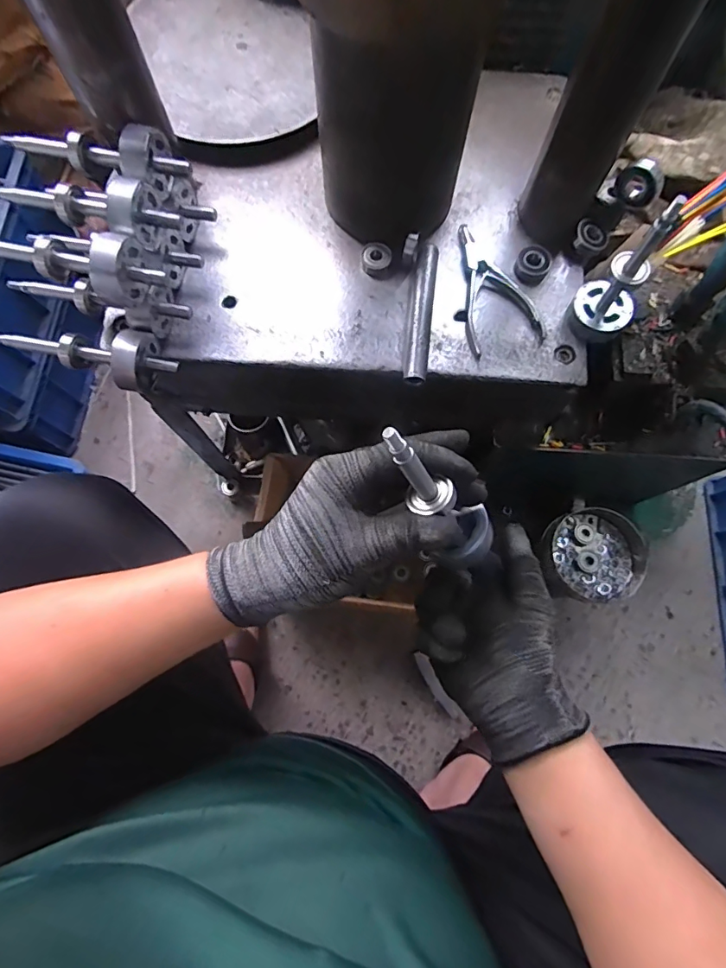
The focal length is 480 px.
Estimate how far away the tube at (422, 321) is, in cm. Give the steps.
Opposite edges: (427, 241), (412, 383)
Real size ≈ 13.5 cm
Apparent size = √((427 − 412)² + (383 − 241)²) = 143 px
Depth = focal length × real size / apparent size = 480 × 13.5 / 143 = 45.3 cm
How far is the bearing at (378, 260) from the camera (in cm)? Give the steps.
Opposite edges: (377, 242), (377, 278)
Real size ≈ 3.5 cm
Apparent size = 278 − 242 = 36 px
Depth = focal length × real size / apparent size = 480 × 3.5 / 36 = 46.7 cm
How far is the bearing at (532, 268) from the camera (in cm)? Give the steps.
Opposite edges: (533, 244), (533, 286)
Real size ≈ 4.1 cm
Apparent size = 286 − 244 = 42 px
Depth = focal length × real size / apparent size = 480 × 4.1 / 42 = 46.9 cm
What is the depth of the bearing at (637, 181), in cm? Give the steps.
Opposite edges: (617, 202), (657, 162)
Real size ≈ 5.1 cm
Apparent size = √((657 − 617)² + (202 − 162)²) = 57 px
Depth = focal length × real size / apparent size = 480 × 5.1 / 57 = 42.9 cm
